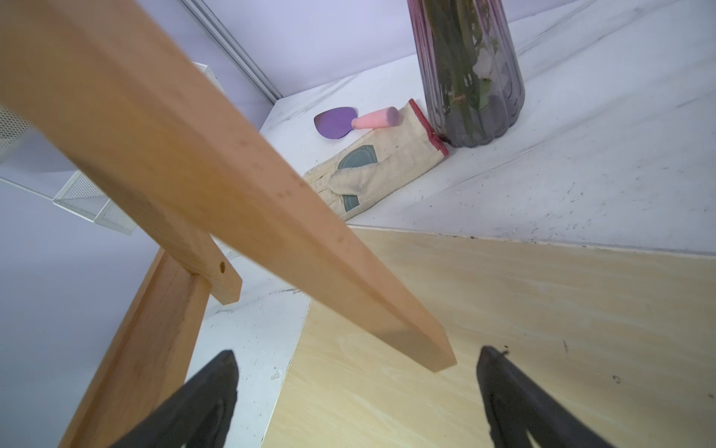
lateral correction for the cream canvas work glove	right
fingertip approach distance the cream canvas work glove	29.5 centimeters
